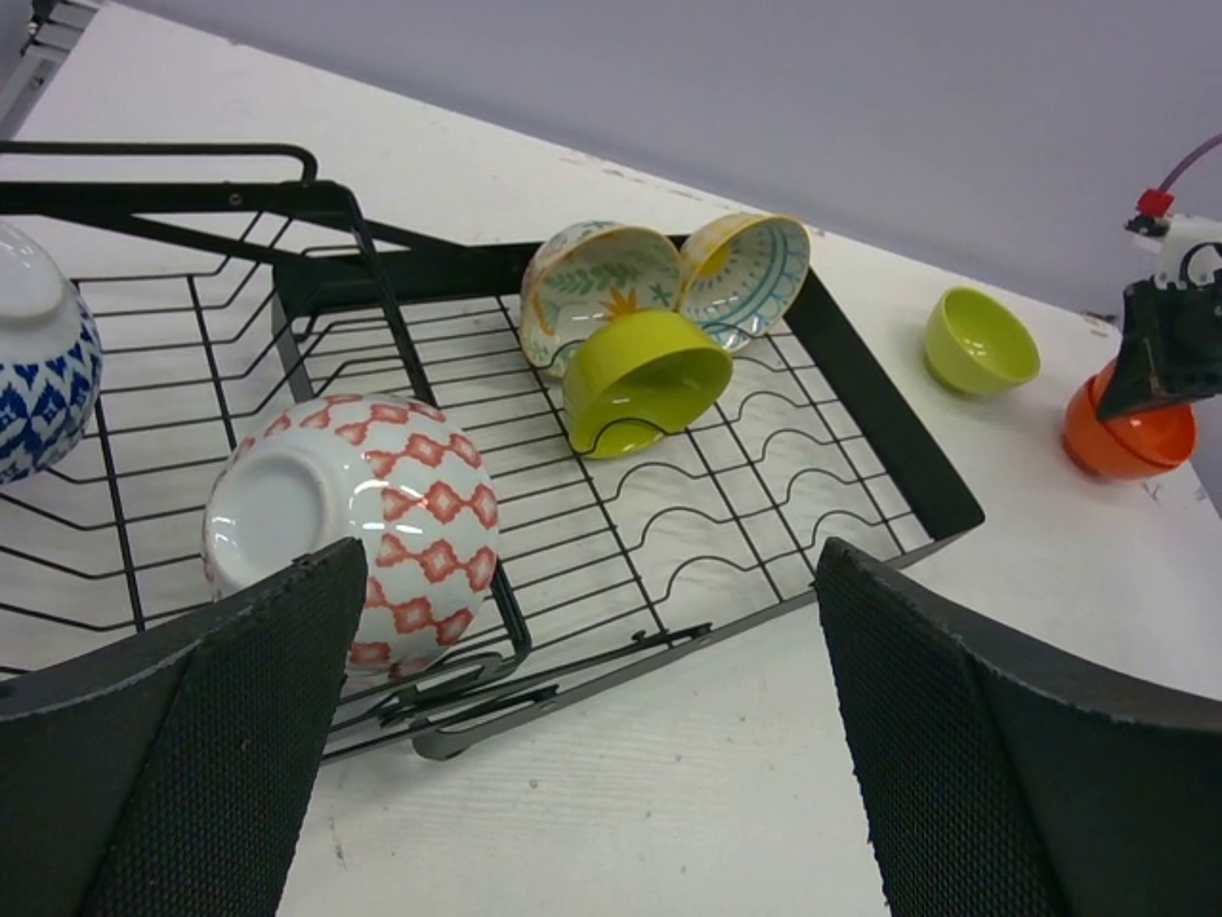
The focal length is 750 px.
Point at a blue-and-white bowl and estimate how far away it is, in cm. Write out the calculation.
Location: (48, 333)
Edge pixels: (50, 258), (50, 465)
Span in the image = 465 − 258 = 207 px
Physical span ≈ 7.6 cm
Distance from the camera = focal length × physical span / span in the image = 750 × 7.6 / 207 = 27.5 cm
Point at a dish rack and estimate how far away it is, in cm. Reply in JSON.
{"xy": [638, 572], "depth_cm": 45.9}
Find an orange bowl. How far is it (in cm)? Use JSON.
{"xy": [1159, 434], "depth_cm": 67.9}
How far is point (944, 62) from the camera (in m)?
0.645
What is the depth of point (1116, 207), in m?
0.791
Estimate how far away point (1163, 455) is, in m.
0.651
